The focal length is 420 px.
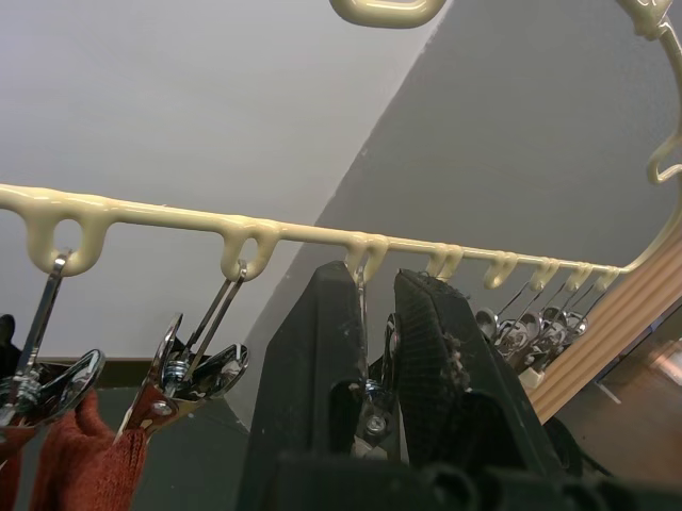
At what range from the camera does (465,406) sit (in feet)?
0.21

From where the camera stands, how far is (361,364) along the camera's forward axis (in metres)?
0.07

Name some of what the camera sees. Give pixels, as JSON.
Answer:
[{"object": "metal clip", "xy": [371, 399]}]

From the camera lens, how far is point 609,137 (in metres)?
0.69

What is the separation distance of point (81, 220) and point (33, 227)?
0.034 ft

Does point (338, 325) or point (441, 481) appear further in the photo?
point (338, 325)

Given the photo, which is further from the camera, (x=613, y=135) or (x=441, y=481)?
(x=613, y=135)

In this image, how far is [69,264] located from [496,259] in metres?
0.16

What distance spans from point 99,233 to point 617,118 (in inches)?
31.51

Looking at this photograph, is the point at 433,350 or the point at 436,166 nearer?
the point at 433,350

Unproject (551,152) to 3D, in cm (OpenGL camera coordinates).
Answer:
(37.5, 18.4, -73.8)

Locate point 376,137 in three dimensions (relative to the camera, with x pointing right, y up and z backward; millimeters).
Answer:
(84, 268, -949)

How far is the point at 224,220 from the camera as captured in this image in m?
0.11

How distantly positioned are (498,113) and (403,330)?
81.6cm

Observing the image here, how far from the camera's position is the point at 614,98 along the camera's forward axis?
2.228 feet

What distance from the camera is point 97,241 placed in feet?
0.35

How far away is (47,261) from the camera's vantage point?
105 mm

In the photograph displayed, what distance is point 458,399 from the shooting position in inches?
2.50
